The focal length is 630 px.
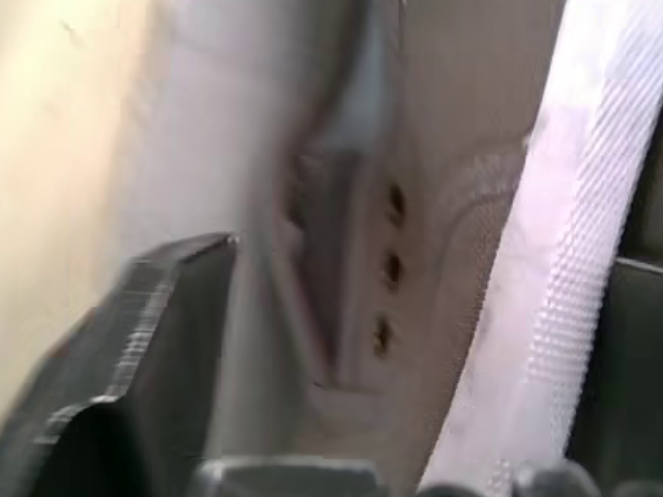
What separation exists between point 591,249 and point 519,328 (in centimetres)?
1.4

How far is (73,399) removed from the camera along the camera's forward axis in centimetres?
6.1

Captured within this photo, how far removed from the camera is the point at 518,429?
0.269 ft

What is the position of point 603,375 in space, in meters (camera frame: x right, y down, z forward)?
(0.036, 0.017, 0.082)

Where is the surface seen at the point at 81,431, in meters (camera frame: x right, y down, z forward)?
(-0.023, 0.017, 0.060)

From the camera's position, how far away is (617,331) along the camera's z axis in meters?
0.080

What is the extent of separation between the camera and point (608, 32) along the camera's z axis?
0.274 ft

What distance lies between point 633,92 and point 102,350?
0.075 meters

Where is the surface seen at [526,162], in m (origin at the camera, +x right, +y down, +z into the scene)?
(0.027, -0.012, 0.085)

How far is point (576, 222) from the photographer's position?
8.1cm

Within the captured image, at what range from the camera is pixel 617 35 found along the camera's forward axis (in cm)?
8.3

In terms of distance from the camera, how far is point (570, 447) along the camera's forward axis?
3.35 inches

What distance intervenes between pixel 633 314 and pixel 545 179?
0.021 metres

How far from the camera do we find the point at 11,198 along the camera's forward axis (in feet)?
0.875

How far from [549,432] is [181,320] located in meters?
0.050

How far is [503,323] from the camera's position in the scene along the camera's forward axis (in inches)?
3.30
